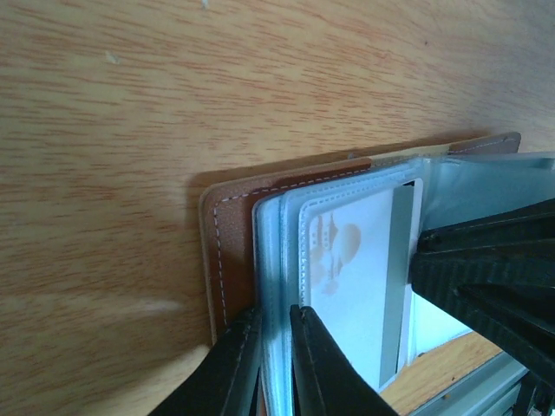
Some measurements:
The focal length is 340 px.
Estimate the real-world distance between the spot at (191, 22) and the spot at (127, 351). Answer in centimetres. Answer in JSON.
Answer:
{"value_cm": 7.8}
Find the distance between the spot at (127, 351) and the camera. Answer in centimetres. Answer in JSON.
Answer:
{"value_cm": 8.3}
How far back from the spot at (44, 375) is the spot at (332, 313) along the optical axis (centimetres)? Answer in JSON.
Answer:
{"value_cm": 3.6}
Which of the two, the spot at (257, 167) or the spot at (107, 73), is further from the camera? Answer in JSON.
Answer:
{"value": "spot at (257, 167)"}
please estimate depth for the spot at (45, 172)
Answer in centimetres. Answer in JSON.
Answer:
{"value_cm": 6.4}
